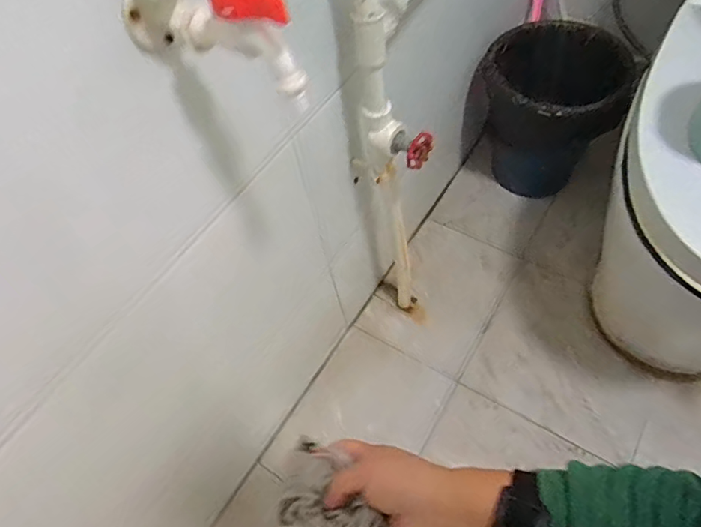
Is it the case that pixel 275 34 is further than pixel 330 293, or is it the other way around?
pixel 330 293

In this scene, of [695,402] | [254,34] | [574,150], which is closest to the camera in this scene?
[254,34]

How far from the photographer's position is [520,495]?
367 millimetres

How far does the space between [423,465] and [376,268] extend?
599 millimetres

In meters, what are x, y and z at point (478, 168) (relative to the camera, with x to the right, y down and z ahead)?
(0.282, -0.210, 1.123)

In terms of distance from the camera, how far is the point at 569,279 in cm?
97.0

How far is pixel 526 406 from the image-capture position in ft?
2.901

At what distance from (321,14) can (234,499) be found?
722 mm

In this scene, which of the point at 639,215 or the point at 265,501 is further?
the point at 265,501

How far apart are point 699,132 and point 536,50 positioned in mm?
474

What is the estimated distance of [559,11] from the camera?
1053 millimetres

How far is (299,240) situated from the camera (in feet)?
2.328

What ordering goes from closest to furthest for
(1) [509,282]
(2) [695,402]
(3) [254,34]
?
(3) [254,34] < (2) [695,402] < (1) [509,282]

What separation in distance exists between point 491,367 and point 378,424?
22.6cm

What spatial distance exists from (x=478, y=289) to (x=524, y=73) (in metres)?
0.449

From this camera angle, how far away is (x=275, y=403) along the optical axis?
877 millimetres

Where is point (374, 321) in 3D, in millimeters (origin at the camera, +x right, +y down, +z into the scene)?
(46, 112, 994)

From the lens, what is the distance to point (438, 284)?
1018mm

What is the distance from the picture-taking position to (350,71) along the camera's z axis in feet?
2.013

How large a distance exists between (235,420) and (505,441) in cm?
44.5

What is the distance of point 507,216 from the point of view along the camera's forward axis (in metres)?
1.079

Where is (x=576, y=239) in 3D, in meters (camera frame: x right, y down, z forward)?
(0.442, -0.047, 0.997)

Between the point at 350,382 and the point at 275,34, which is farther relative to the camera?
the point at 350,382
